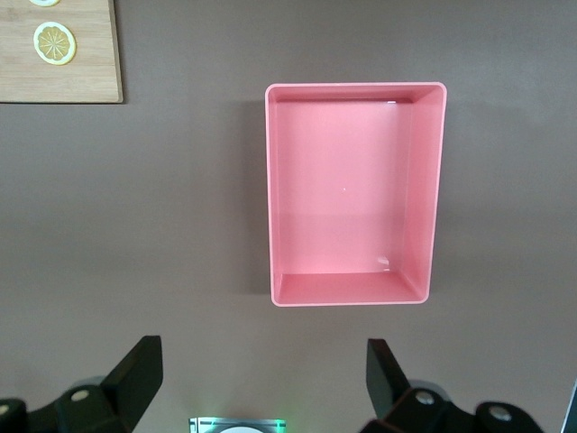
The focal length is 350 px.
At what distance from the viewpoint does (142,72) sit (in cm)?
54.1

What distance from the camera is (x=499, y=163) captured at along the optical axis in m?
0.58

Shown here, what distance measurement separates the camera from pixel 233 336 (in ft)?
2.15

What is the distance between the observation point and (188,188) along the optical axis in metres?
0.59

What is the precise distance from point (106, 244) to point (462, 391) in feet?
2.40

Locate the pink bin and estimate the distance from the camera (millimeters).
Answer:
(435, 180), 490 millimeters

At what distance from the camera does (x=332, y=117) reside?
56.1 cm

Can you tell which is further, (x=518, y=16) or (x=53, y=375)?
(x=53, y=375)

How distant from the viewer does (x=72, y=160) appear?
1.879 feet

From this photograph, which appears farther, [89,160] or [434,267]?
[434,267]

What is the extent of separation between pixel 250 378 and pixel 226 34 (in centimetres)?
61.0

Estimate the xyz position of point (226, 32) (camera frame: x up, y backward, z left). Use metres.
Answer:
(0.282, -0.528, 0.098)

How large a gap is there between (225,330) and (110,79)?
1.531 ft

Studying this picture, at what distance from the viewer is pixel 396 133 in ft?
1.86

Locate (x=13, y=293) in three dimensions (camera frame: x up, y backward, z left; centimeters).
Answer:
(-13.8, -62.9, 50.5)

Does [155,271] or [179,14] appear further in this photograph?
[155,271]

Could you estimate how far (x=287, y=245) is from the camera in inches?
24.12

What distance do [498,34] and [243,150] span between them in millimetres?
433
